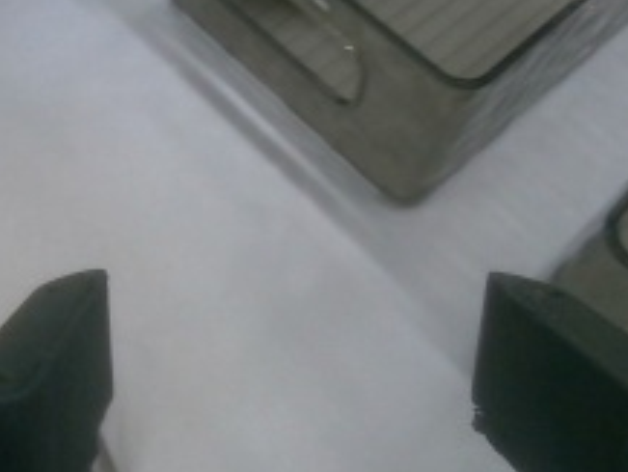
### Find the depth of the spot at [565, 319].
It's 85mm away.

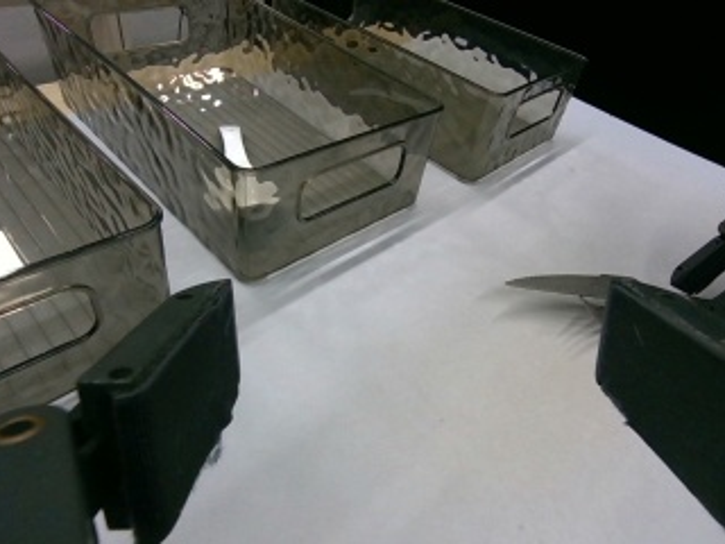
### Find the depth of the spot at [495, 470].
It's 222mm away.

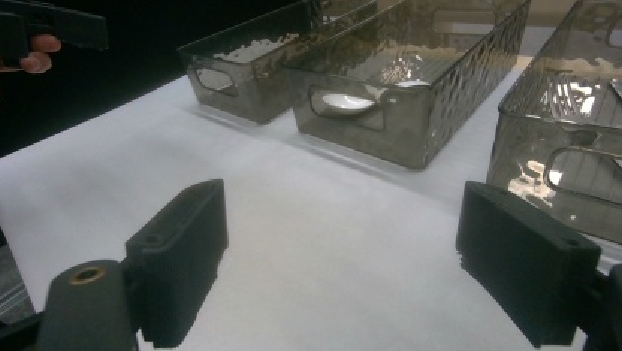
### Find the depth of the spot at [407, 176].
It's 277mm away.

